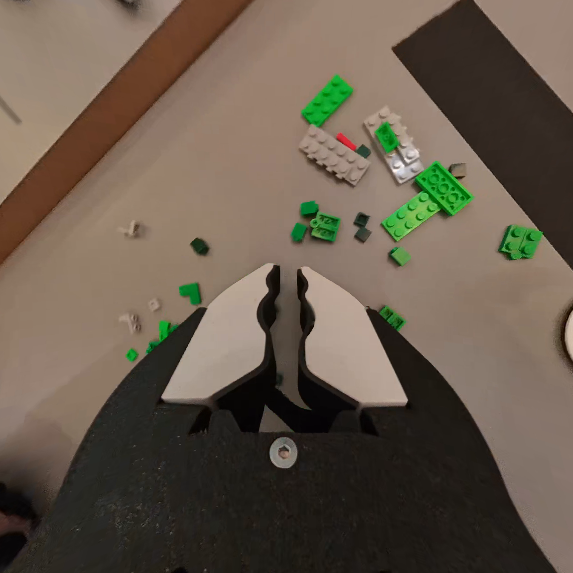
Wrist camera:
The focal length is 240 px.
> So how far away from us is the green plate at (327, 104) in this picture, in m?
~0.160 meters
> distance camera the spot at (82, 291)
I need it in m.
~0.214 meters
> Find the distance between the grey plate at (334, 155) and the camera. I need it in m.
~0.156 meters
